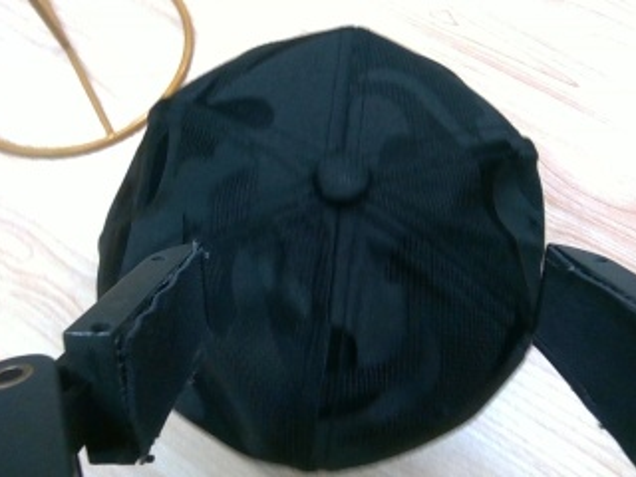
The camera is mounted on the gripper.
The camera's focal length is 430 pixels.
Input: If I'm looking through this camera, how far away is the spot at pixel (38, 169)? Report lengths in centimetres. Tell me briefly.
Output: Measured from the camera, the spot at pixel (38, 169) is 25.5 cm away.
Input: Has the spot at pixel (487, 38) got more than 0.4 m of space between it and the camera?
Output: No
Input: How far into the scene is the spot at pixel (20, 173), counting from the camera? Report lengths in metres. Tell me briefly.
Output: Measured from the camera, the spot at pixel (20, 173) is 0.254 m away.
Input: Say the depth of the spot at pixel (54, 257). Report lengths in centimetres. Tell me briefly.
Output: In this image, the depth of the spot at pixel (54, 257) is roughly 23.9 cm.
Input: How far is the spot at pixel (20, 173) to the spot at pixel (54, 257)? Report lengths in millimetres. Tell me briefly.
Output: Going straight from the spot at pixel (20, 173) to the spot at pixel (54, 257) covers 58 mm.
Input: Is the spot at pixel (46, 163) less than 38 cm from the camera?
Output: Yes
